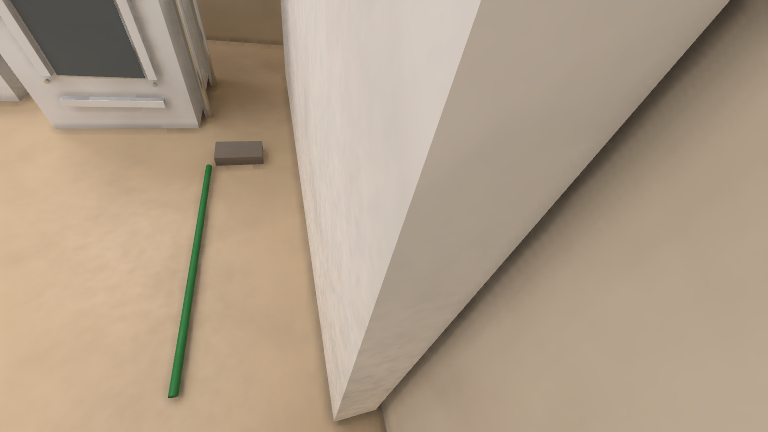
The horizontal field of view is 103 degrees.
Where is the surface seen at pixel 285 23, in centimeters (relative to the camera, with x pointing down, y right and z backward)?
(-96.9, -49.6, -154.6)

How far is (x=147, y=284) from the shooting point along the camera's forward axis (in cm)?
108.8

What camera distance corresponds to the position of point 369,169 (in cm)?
28.6

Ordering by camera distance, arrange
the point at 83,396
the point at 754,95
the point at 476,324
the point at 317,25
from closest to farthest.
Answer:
the point at 754,95
the point at 476,324
the point at 317,25
the point at 83,396

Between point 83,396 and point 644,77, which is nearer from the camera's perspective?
point 644,77

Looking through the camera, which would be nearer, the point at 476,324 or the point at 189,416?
the point at 476,324

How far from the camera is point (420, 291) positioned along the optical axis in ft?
1.043

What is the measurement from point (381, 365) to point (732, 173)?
1.622ft

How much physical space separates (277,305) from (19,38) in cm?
143.5

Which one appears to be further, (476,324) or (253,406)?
(253,406)

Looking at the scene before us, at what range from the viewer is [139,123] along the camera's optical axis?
5.152 ft

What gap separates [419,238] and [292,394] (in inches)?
37.13

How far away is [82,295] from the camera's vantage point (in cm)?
102.8

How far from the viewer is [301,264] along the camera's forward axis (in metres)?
1.244

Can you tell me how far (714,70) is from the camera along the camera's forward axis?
0.166 meters

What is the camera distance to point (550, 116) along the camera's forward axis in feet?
0.564

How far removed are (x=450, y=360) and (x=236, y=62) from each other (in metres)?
2.459

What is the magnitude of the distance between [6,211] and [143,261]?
0.581 meters

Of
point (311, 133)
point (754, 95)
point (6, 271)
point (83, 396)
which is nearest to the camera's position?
point (754, 95)

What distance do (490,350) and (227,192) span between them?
1371 millimetres

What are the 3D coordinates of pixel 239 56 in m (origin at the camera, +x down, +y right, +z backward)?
(-1.176, -1.065, -2.264)

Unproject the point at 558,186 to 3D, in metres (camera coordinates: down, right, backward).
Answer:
(-0.022, 0.131, -0.231)

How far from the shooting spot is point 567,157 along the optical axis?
0.206 m
